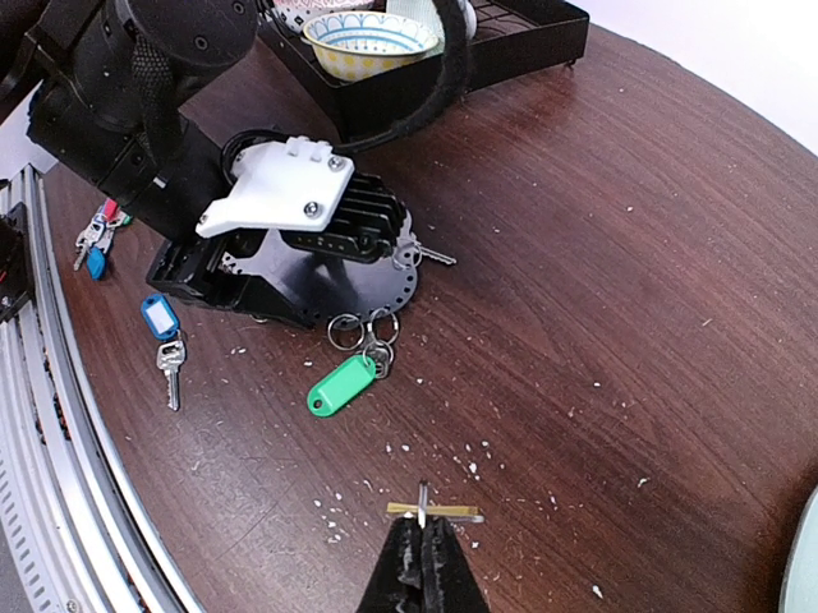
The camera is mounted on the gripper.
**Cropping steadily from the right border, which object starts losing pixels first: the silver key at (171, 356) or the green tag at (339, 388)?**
The green tag

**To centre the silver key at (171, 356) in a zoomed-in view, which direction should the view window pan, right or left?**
Left

